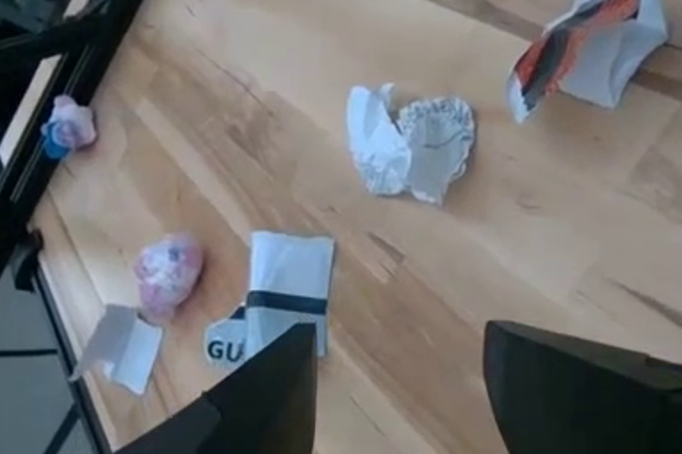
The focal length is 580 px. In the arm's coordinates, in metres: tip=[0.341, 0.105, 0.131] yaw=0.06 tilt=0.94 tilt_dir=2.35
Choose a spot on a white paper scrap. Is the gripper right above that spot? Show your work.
White paper scrap: pixel (123, 346)
Going straight down, the gripper lands at: (633, 381)
Offset right in the picture ≈ -0.332 m
Offset up in the picture ≈ 0.039 m
Picture right, in the arm's axes = (cos(yaw), sin(yaw)) = (cos(0.06), sin(0.06)) = (0.998, 0.060)
Picture up, in the arm's axes = (-sin(yaw), cos(yaw)) = (-0.060, 0.998)
Move = offset right × picture right + offset up × picture up = -0.332 × (0.998, 0.060) + 0.039 × (-0.060, 0.998) = (-0.334, 0.019) m
Target = tip + move = (0.341, 0.105) + (-0.334, 0.019) = (0.007, 0.124) m
Distance to move = √((-0.334)² + 0.019²) = 0.335 m
Lined up (within 0.02 m)? 0.335 ≥ 0.02, so no
